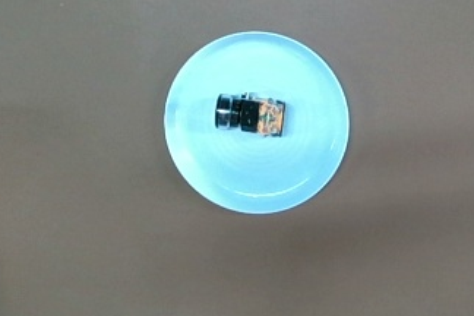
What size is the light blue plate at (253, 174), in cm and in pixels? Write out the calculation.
True size ≈ 18.6 cm
Edges: (164, 122), (348, 122)
Size in pixels = 348 - 164 = 184 px
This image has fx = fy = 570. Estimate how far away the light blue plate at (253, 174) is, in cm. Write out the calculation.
Depth = focal length × true size / size in pixels = 570 × 18.6 / 184 = 57.6 cm
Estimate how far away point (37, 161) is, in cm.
59.0
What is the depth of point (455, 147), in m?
0.60
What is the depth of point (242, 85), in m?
0.58
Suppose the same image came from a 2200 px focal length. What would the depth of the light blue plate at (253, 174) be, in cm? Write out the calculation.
Depth = focal length × true size / size in pixels = 2200 × 18.6 / 184 = 222.4 cm
